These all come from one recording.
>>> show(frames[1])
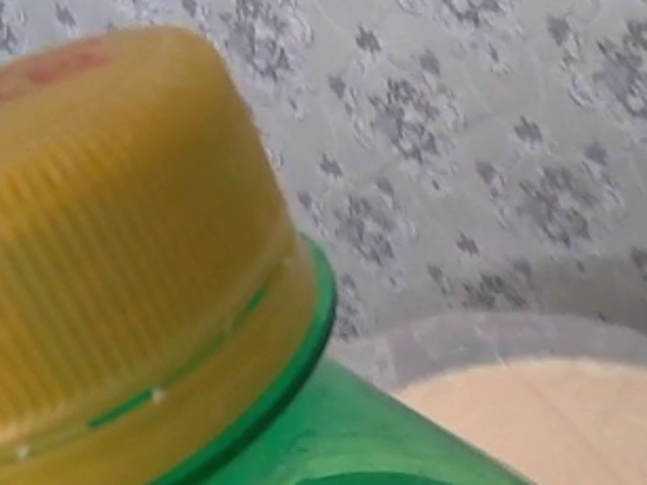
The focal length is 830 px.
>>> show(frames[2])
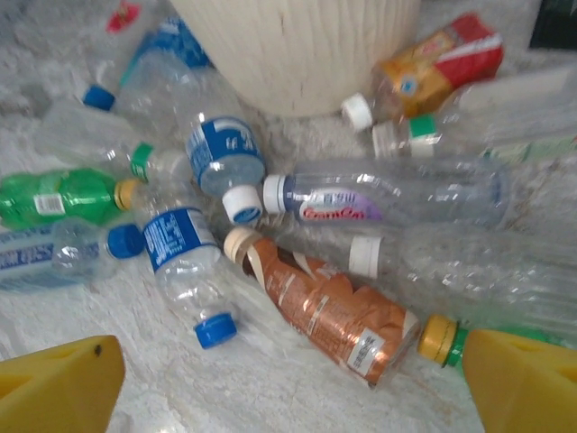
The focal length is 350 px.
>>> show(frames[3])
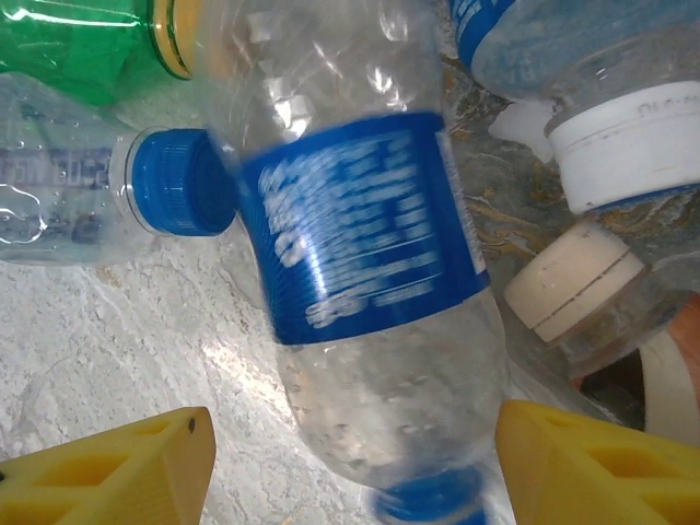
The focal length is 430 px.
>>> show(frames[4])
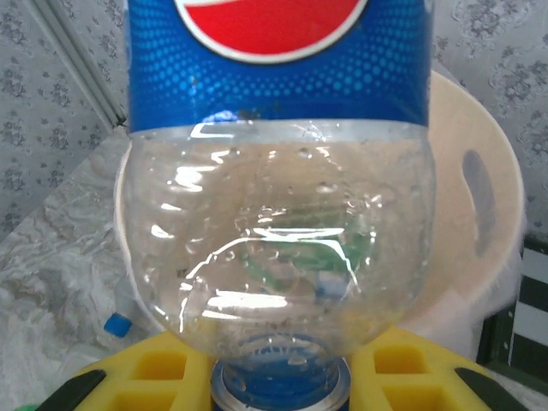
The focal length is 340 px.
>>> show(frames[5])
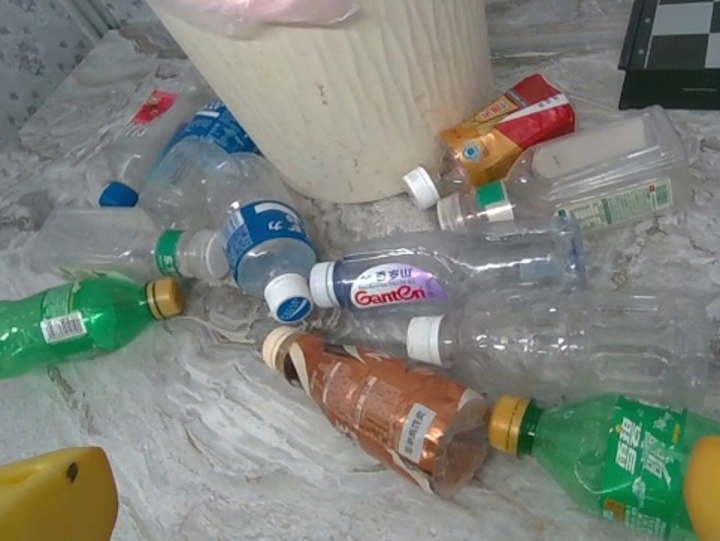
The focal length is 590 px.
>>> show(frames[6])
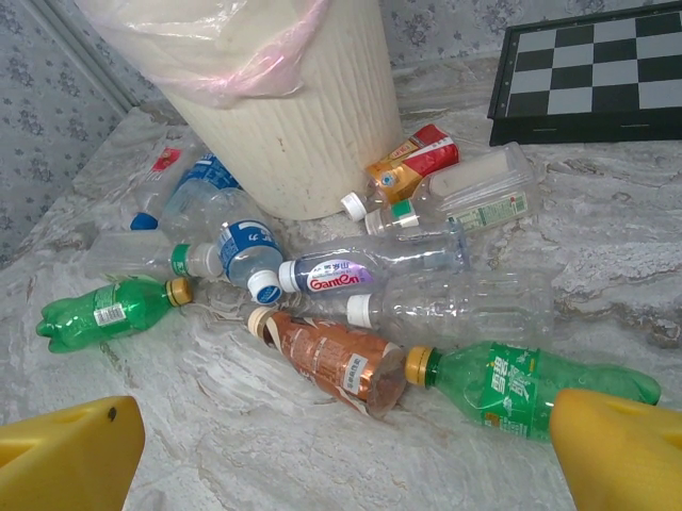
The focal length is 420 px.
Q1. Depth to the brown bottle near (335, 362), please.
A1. approximately 13 in

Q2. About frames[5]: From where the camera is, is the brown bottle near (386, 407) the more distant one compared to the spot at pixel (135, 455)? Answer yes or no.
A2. no

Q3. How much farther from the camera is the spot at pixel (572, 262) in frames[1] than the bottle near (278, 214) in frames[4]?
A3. 14 in

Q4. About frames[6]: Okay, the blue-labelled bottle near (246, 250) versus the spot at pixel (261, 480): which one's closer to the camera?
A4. the spot at pixel (261, 480)

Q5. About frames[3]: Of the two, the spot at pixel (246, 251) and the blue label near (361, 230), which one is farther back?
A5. the spot at pixel (246, 251)

